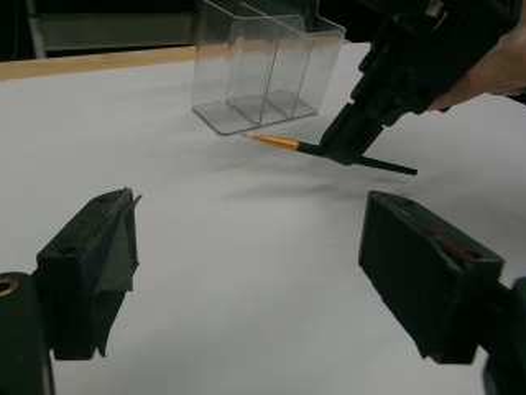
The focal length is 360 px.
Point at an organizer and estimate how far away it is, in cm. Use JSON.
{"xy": [268, 45], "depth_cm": 28.7}
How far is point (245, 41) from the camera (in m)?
0.276
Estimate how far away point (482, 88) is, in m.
0.213
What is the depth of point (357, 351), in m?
0.186
